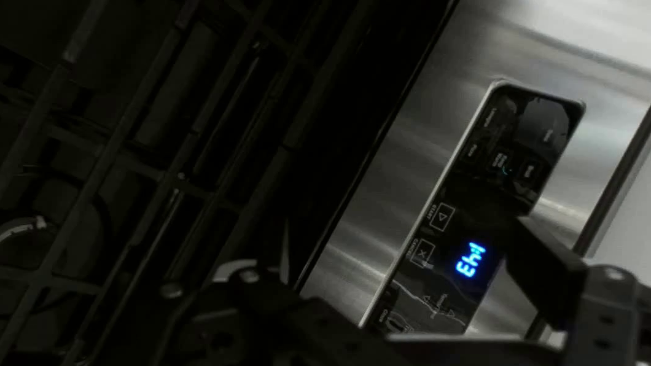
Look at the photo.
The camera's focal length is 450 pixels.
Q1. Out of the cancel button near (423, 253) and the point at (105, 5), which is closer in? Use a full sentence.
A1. Looking at the cancel button near (423, 253) and the point at (105, 5), what sits nearer the lens is the point at (105, 5).

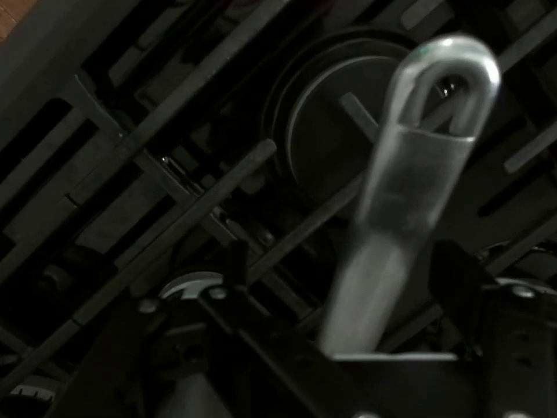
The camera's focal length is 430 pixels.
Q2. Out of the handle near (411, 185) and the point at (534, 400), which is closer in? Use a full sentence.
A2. Looking at the handle near (411, 185) and the point at (534, 400), what sits nearer the lens is the point at (534, 400).

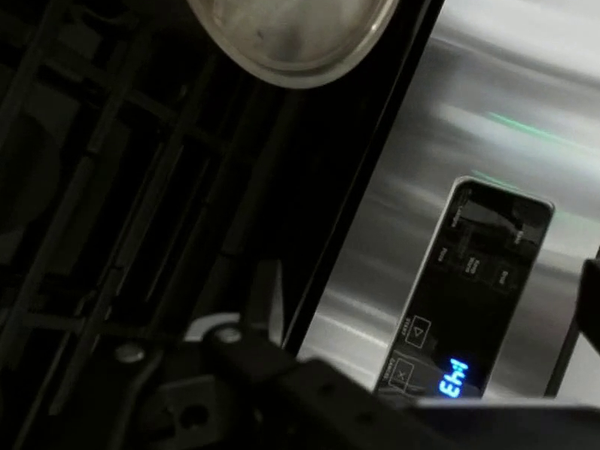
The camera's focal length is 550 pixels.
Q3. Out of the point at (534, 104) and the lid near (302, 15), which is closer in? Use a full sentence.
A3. Looking at the point at (534, 104) and the lid near (302, 15), what sits nearer the lens is the lid near (302, 15).

